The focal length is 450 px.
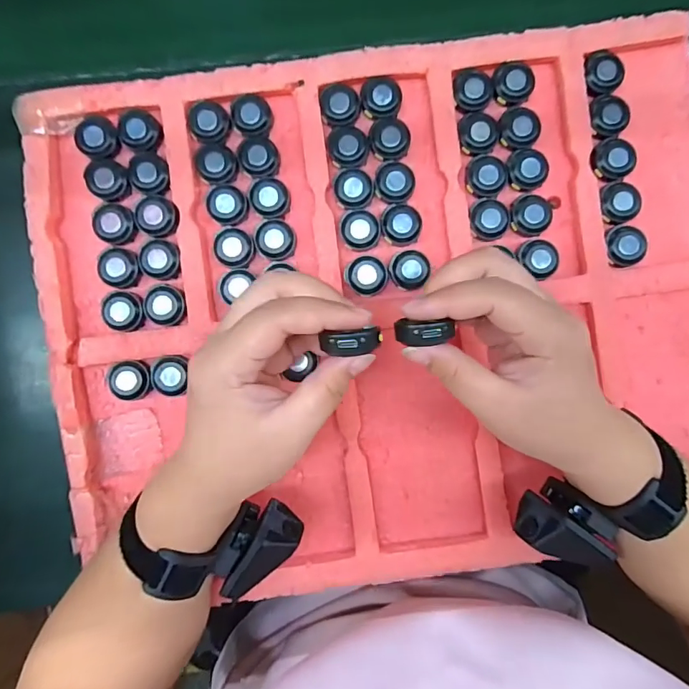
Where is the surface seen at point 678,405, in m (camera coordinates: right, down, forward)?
(0.252, 0.045, 0.335)

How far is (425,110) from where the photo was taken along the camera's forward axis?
331 mm

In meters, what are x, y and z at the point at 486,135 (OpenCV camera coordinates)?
(0.103, -0.152, 0.319)

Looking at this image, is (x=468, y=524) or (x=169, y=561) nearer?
(x=169, y=561)

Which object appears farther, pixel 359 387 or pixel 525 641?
pixel 359 387

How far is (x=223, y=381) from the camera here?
0.20 m

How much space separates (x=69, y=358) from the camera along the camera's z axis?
0.33 m

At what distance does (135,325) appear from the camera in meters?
0.34

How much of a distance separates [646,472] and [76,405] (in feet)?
1.21

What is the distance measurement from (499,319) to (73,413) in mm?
300

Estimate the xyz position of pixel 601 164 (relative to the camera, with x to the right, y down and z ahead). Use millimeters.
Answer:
(189, -133, 322)

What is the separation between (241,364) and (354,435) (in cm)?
15.4

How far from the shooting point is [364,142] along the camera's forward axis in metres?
0.32

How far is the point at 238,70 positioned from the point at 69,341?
0.757 feet

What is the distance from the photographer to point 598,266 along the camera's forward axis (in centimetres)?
32.2

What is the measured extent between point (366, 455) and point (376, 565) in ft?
0.25

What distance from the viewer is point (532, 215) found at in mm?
322

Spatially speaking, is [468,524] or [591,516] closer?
[591,516]

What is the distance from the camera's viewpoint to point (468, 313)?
0.671 ft

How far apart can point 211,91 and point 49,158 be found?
12.7 centimetres

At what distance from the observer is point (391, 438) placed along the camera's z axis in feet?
1.12
